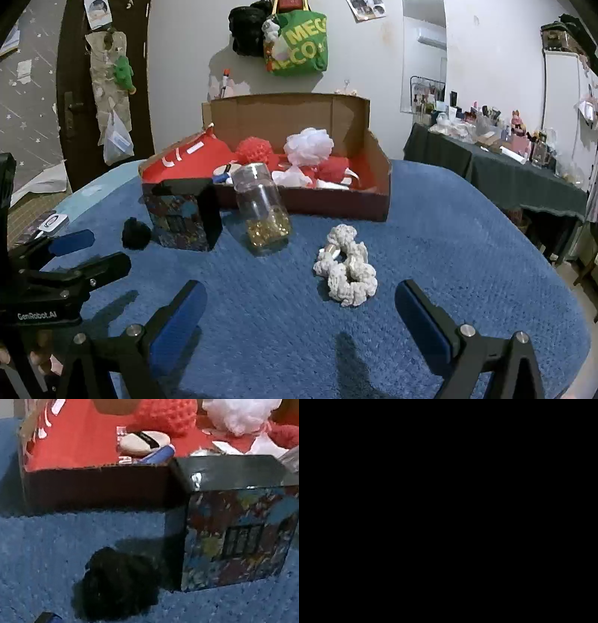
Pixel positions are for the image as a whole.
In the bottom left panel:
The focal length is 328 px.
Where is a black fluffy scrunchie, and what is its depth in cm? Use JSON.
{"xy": [117, 583], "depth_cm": 15.0}
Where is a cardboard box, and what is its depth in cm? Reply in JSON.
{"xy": [90, 489], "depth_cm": 22.8}
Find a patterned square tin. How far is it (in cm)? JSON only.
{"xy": [239, 526], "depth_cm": 17.0}
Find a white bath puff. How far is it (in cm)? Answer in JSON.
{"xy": [242, 404], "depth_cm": 38.6}
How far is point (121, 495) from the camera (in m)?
0.238
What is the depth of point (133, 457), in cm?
32.7
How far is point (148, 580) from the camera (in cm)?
15.8
